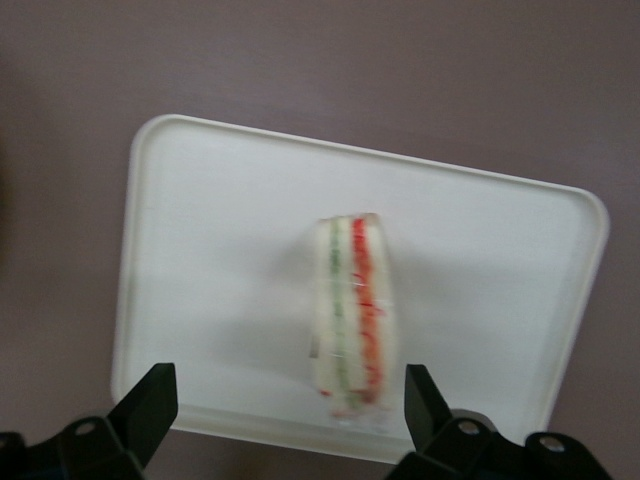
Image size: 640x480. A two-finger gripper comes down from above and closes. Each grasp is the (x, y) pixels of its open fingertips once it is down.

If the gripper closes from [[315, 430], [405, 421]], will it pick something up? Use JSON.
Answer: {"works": false, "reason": "misses"}

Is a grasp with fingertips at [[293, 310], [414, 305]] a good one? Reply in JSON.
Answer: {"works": true}

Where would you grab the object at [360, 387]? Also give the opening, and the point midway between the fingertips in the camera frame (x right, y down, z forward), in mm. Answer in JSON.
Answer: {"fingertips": [[301, 320], [407, 319]], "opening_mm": 75, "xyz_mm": [22, 53, 276]}

